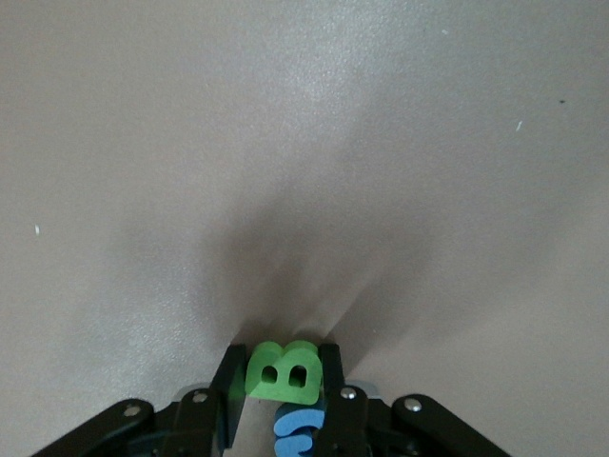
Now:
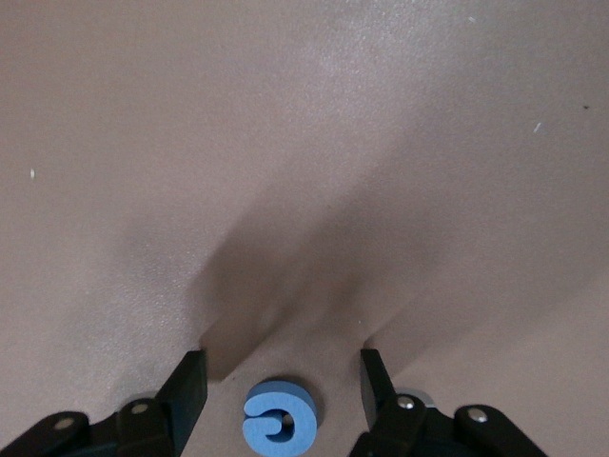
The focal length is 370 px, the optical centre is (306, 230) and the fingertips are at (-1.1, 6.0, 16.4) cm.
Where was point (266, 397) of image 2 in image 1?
[294, 416]
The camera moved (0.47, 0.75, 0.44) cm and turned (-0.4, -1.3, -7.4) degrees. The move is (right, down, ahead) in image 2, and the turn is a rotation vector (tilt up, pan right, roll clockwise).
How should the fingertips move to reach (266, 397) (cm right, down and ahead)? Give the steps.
In image 1: (294, 416)
Lens distortion: small
Without the rotation = (294, 416) rotated by (0.4, 1.3, 7.4) degrees = (279, 410)
Parallax in x = 279 - 266 = 13 px
Pixels from centre = 279 - 306 = -27 px
Depth = (focal length * move right - pixels from centre * move ahead) / parallax = (370 * 0.47 - (-27) * 0.44) / 13 = (173.9 - (-11.88)) / 13 = 185.78 / 13 = 14.3 cm
Right of the camera = (x - centre x) * depth / focal length = (266 - 306) * 14.3 / 370 = -1.5 cm
Down from the camera = (y - centre y) * depth / focal length = (397 - 230) * 14.3 / 370 = 6.5 cm
Offset = (right, down, depth) - fingertips = (-1.5, 6.5, 14.3) - (-1.1, 6.0, 16.4) = (-0.4, 0.5, -2.1) cm
Would the fingertips close on that exact spot? yes
